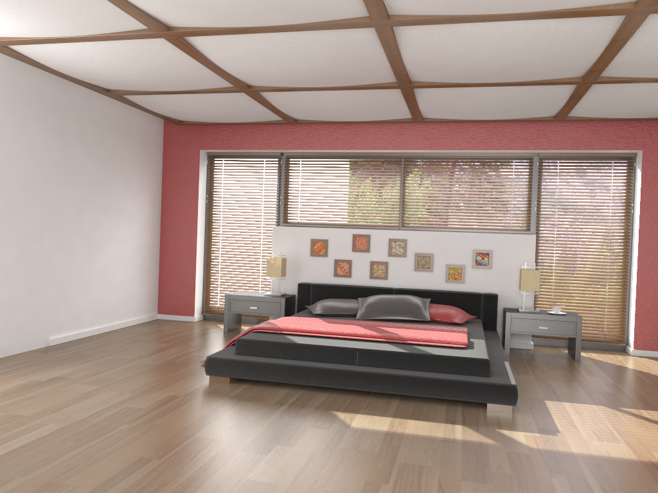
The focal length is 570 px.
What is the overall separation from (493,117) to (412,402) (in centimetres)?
310

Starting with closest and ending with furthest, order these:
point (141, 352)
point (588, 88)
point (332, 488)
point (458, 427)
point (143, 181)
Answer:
1. point (332, 488)
2. point (458, 427)
3. point (588, 88)
4. point (141, 352)
5. point (143, 181)

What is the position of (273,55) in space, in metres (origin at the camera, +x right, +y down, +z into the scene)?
(-0.38, -1.32, 3.92)

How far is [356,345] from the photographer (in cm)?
419

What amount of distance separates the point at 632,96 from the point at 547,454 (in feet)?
10.4

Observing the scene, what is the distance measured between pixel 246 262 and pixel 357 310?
196 centimetres

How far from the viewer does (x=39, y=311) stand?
5.10 meters

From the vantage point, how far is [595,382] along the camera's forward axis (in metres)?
4.60

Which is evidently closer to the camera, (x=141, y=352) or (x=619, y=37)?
(x=619, y=37)

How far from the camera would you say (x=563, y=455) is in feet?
9.77

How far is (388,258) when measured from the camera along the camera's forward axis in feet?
20.7

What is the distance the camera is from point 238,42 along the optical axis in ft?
12.3

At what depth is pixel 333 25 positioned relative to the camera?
11.2ft

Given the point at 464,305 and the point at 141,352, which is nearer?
the point at 141,352

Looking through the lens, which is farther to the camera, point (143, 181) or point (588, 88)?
point (143, 181)

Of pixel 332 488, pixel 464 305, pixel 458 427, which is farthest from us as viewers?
pixel 464 305

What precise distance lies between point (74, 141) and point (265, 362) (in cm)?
305

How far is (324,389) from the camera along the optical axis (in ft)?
13.5

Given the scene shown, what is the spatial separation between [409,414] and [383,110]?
9.99 feet

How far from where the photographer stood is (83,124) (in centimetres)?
559

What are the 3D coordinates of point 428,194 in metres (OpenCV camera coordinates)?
(1.15, -0.60, 6.54)

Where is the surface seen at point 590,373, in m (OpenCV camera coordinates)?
(2.27, 1.10, 4.94)

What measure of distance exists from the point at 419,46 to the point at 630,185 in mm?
3527
